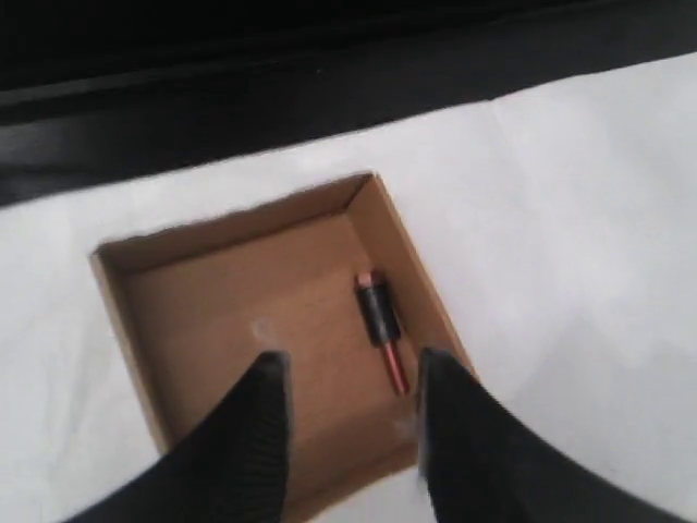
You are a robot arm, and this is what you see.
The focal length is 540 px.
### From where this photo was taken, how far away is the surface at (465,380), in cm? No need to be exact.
Looks like 10 cm.

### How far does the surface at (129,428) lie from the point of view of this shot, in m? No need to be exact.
The surface at (129,428) sits about 0.25 m away.

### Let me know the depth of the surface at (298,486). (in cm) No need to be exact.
Its depth is about 27 cm.

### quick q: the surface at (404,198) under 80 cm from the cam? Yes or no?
Yes

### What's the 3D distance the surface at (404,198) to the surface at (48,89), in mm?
Just about 206 mm.

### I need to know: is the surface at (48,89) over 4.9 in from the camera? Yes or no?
Yes

